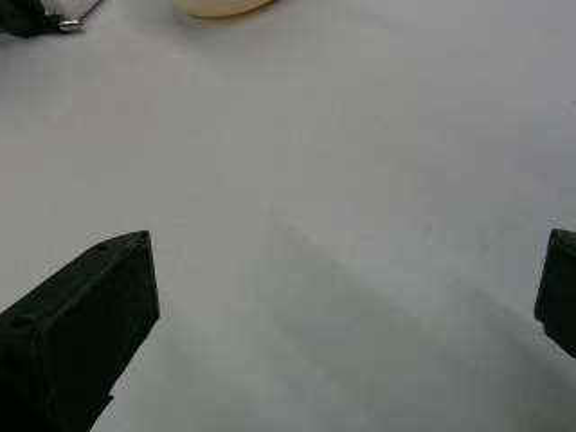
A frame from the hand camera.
Depth check: which is nearer the camera, the point at x=387, y=260 or the point at x=391, y=116? Answer in a sentence.
Answer: Checking the point at x=387, y=260 against the point at x=391, y=116, the one with less depth is the point at x=387, y=260.
What's the z-distance of the point at x=357, y=278 from the camera? No need to be exact. Answer in a sentence.
Answer: The z-distance from the camera to the point at x=357, y=278 is 13cm.
is the point at x=173, y=157 nearer to camera compared to the point at x=60, y=53
Answer: yes
Is the point at x=96, y=256 more than 20cm from where the picture was taken?
Answer: no
Give me the depth of the point at x=141, y=260. No need to be exact. Answer in a sentence.
Answer: The camera is separated from the point at x=141, y=260 by 8cm.
